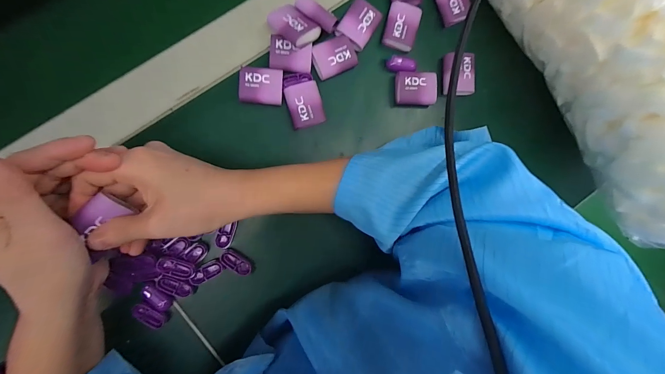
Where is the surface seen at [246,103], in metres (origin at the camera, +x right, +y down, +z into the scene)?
(-0.085, -0.082, 0.299)

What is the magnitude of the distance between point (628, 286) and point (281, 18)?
12.62 inches

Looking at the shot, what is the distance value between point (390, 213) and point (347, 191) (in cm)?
3.9

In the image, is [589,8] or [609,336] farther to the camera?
[589,8]

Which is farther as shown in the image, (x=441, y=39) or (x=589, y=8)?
(x=441, y=39)

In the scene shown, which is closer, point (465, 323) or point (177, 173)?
point (465, 323)

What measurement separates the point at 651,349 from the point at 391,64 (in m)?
0.291

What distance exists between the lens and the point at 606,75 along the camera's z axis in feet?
0.807

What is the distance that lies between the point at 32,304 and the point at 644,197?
0.479 meters

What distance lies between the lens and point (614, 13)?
217 millimetres

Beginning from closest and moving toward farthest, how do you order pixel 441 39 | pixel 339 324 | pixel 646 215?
pixel 339 324 < pixel 646 215 < pixel 441 39

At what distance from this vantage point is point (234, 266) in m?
0.306

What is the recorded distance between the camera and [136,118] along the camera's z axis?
28.7 centimetres

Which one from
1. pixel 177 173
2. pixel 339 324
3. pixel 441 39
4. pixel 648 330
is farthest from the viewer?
pixel 441 39

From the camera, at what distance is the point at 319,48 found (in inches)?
12.04

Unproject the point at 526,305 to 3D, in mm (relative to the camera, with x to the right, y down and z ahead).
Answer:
(95, 58, 149)

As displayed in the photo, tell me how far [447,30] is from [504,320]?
30.9 centimetres

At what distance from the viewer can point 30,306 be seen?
0.638 ft

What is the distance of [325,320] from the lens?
248mm

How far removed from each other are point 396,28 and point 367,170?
168 mm

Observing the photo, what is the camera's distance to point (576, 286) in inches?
5.84

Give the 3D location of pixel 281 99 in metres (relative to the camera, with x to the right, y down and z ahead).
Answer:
(-0.052, -0.089, 0.310)

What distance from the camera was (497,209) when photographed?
0.679ft
